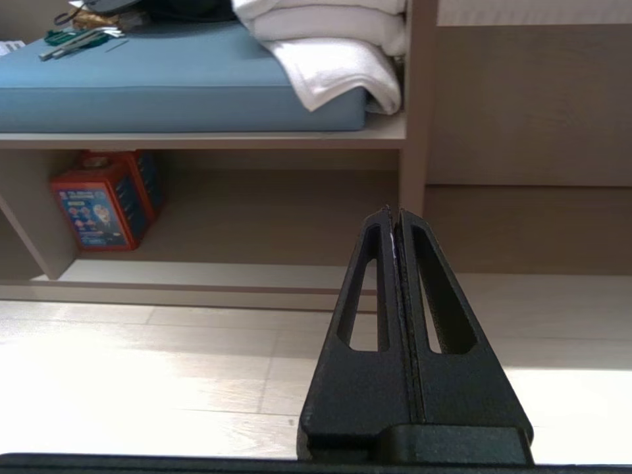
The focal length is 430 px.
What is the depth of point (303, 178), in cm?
125.5
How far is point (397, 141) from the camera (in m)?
0.703
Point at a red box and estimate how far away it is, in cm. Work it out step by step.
Position in the image: (95, 193)
Edges: (82, 160), (123, 249)
Span in pixels = √((123 - 82)² + (249 - 160)²) = 98 px
Actual span ≈ 22.3 cm
Distance = focal length × actual span / span in pixels = 430 × 22.3 / 98 = 97.8 cm
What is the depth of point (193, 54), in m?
0.774
